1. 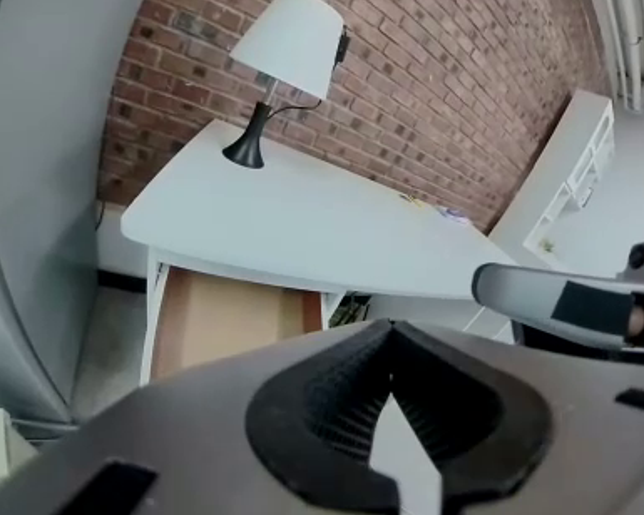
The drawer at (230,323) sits 0.530 m from the camera.
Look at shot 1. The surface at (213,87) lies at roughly 0.666 m from the camera.
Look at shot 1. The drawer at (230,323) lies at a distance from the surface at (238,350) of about 0.055 m.
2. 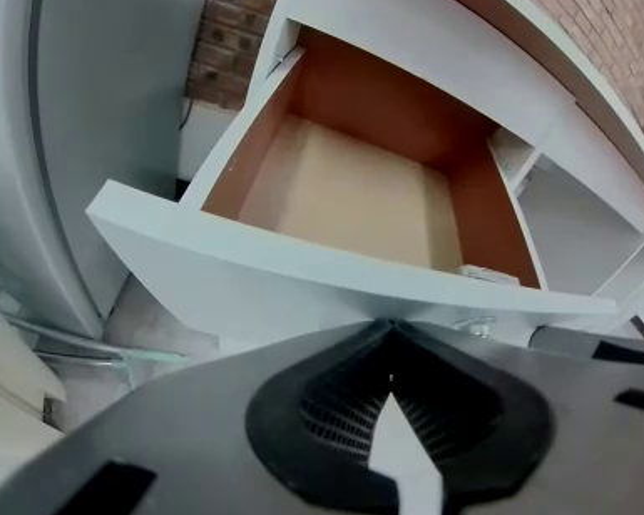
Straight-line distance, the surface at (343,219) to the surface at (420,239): 0.102 m.
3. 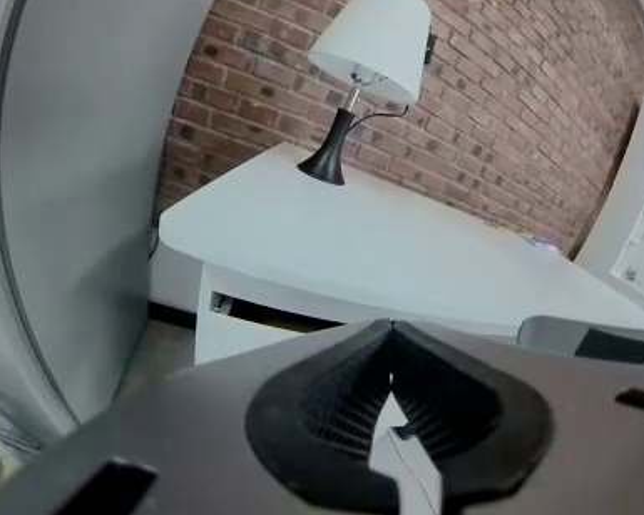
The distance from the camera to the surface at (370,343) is 0.102 m.
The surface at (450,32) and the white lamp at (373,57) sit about 0.589 m from each other.
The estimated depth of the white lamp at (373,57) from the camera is 0.289 m.
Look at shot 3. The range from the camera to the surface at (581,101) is 0.655 m.
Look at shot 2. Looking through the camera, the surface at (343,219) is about 0.285 m away.
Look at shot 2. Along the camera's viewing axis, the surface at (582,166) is 0.219 m out.
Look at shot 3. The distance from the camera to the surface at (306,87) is 0.628 m.
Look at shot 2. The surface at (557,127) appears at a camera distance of 0.184 m.
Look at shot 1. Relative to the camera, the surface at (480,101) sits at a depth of 0.911 m.
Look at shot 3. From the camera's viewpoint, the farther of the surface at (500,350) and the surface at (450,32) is the surface at (450,32).
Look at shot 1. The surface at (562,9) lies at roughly 0.561 m from the camera.
